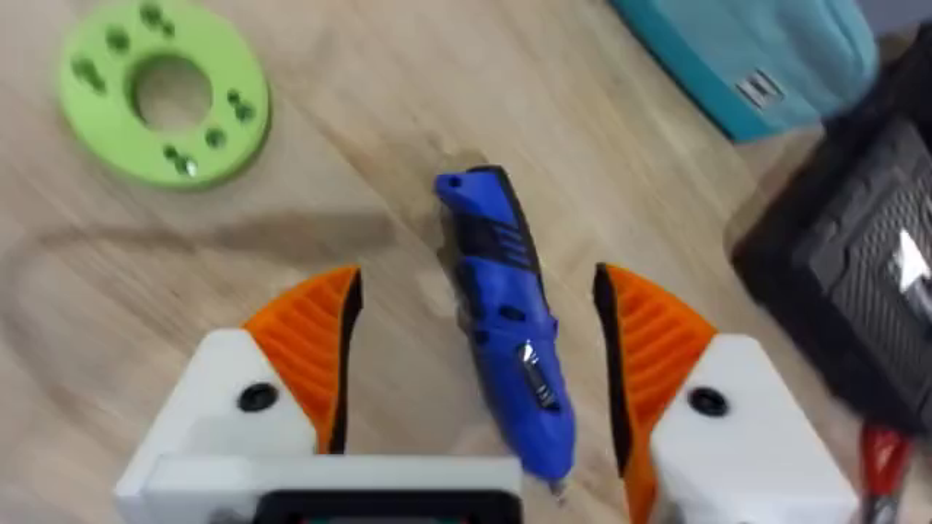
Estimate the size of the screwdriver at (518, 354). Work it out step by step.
Real span ≈ 20.6 cm
Endpoints: (475, 168), (550, 487)
Span in pixels = √((550 − 475)² + (487 − 168)²) = 328 px
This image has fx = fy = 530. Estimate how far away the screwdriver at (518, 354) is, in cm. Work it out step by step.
Depth = focal length × real span ÷ span in pixels = 530 × 20.6 ÷ 328 = 33.3 cm
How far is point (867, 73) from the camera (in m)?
0.335
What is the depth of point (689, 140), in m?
0.400
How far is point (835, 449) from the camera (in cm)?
48.2
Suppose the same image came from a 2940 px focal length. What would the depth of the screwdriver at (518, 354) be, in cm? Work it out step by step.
Depth = focal length × real span ÷ span in pixels = 2940 × 20.6 ÷ 328 = 184.6 cm
